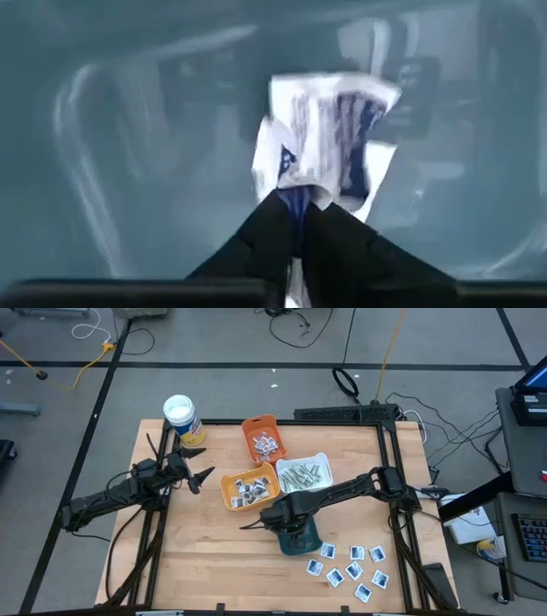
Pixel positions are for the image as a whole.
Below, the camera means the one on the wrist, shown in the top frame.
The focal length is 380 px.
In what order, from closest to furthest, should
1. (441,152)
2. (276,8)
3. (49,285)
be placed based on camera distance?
(49,285) → (276,8) → (441,152)

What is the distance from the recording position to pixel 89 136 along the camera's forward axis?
13.4cm

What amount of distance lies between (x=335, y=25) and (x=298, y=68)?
18mm

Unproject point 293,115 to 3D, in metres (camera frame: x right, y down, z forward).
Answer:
(0.006, -0.013, 0.122)

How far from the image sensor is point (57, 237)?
0.433 feet

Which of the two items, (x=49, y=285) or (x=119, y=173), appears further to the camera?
(x=119, y=173)

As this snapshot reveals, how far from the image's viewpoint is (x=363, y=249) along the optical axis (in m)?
0.069

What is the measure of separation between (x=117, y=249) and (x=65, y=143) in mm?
48

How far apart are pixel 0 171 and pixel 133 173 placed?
0.042 m

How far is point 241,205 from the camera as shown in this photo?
0.471 ft

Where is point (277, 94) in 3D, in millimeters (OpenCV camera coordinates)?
(1, -20, 122)

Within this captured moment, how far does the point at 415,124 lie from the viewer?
13.0 centimetres

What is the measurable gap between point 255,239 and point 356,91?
0.222 feet

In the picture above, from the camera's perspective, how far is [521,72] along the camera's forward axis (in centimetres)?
12.2

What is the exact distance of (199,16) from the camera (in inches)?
4.42

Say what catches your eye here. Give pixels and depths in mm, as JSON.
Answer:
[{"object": "sachet", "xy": [300, 188], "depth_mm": 106}]

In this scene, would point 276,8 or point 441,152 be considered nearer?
point 276,8

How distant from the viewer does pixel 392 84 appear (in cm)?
12.4
